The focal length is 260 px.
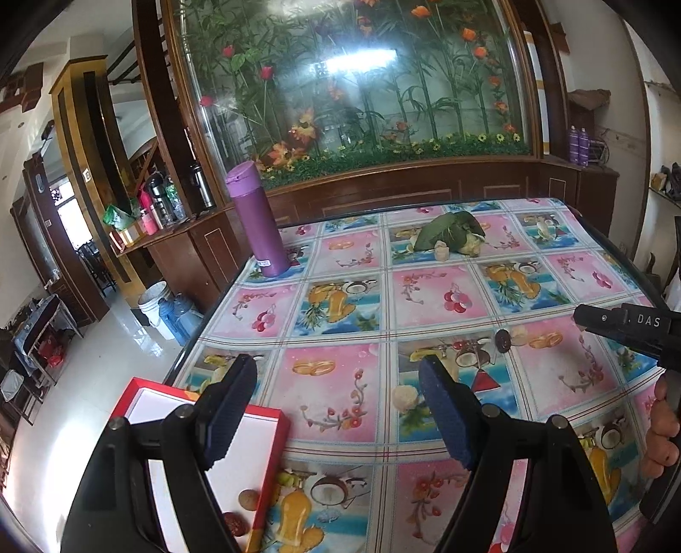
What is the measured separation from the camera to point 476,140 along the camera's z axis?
41.66 inches

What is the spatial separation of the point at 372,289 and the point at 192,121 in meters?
1.402

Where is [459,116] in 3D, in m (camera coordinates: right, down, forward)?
(0.619, -0.869, 1.020)

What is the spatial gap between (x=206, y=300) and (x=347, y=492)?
164.7 cm

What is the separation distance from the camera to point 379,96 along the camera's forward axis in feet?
3.326

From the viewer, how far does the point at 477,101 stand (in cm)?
95.0

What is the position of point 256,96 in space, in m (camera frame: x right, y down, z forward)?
(-0.417, -0.972, 1.025)

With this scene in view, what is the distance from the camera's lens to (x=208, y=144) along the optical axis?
3.843 feet

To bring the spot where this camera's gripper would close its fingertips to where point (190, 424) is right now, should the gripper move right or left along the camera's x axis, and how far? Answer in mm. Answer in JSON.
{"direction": "left", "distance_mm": 46}

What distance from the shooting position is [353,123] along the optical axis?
1108mm

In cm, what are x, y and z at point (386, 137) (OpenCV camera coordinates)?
(24.1, -74.5, 113.6)

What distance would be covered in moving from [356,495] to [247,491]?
0.318 feet

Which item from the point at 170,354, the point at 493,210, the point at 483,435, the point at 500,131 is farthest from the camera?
the point at 170,354

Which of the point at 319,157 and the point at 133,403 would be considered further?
the point at 319,157

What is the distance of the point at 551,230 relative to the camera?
40.5 cm

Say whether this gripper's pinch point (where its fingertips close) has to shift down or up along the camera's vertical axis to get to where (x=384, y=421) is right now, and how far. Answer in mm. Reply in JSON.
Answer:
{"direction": "down", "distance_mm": 95}

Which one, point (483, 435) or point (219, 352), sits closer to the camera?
point (483, 435)

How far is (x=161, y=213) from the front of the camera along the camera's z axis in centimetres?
141.5

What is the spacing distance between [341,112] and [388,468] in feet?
4.406

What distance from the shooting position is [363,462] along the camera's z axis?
0.653 feet

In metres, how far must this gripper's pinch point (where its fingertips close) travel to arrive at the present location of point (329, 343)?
0.203

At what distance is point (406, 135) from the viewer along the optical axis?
1.114m

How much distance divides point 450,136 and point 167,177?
5.637 ft

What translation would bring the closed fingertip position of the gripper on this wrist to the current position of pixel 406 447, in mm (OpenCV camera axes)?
(63, 111, 71)

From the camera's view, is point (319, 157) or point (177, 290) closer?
point (319, 157)

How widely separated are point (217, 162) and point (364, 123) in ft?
2.716

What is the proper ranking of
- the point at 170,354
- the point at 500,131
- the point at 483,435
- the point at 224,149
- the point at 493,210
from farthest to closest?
the point at 170,354 → the point at 224,149 → the point at 500,131 → the point at 493,210 → the point at 483,435
